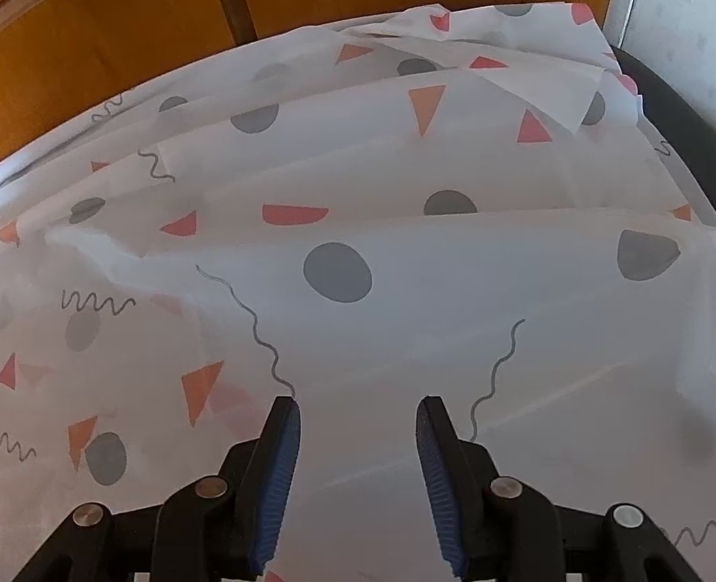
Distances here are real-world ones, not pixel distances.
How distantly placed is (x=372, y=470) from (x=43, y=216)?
270mm

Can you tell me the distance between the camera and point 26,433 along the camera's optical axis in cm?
19.1

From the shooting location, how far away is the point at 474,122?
239mm

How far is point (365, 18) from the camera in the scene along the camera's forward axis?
0.300 m

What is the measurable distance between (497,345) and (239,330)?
127mm

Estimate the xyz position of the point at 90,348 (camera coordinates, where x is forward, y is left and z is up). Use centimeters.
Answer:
(21.4, 16.2, -3.4)

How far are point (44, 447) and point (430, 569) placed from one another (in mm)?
225

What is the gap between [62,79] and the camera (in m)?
0.258

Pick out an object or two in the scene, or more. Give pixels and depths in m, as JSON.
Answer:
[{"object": "cloth", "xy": [503, 298], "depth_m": 0.172}]

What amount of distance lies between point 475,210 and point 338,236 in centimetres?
9.1

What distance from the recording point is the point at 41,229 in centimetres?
23.3

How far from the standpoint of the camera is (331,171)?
24.0cm

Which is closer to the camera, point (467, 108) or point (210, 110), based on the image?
point (467, 108)

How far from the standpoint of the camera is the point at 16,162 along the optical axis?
28.0 cm

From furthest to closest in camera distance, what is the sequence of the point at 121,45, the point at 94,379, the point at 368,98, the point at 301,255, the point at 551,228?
the point at 121,45 > the point at 368,98 > the point at 94,379 > the point at 301,255 > the point at 551,228

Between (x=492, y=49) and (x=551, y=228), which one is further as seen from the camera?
(x=492, y=49)

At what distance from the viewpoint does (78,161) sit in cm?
27.7

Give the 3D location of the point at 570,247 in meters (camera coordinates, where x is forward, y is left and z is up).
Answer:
(0.154, -0.087, 0.018)
